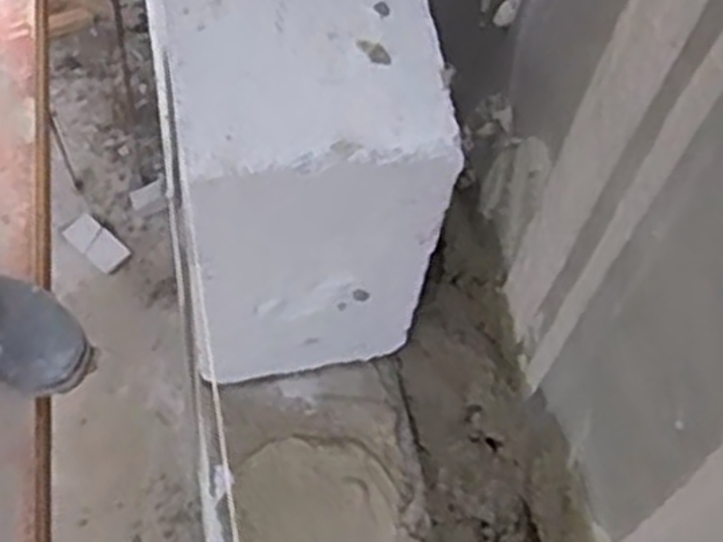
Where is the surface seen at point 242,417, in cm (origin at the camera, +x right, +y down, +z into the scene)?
(-5.9, 7.0, 50.3)

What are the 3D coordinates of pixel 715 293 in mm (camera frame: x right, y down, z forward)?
(100, 5, 295)

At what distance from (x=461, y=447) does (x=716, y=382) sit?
0.213 m

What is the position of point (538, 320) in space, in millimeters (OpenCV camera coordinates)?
(77, 20, 452)

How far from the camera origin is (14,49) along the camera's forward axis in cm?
118.7

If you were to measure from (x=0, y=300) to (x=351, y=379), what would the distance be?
0.569 metres

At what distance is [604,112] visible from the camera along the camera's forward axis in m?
0.348

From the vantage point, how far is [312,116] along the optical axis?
0.348m

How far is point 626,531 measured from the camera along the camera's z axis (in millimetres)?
393

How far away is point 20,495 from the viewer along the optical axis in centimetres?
96.9

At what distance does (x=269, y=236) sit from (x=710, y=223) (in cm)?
16.2

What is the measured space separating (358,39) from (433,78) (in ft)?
0.104

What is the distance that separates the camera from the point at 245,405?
506 millimetres

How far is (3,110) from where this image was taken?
3.751 feet

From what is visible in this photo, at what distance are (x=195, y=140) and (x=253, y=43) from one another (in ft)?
0.153

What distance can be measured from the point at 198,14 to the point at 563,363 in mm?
207

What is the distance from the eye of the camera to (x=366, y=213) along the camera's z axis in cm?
38.2

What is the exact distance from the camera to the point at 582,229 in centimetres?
38.5
